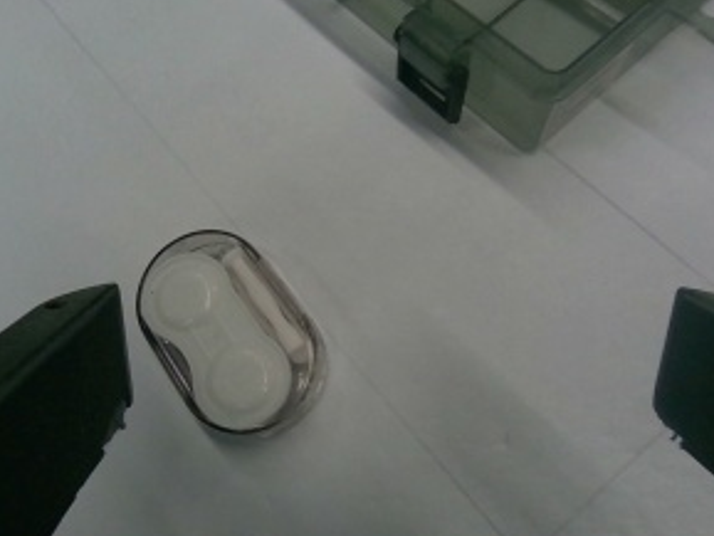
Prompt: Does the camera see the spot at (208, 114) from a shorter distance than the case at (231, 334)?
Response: nope

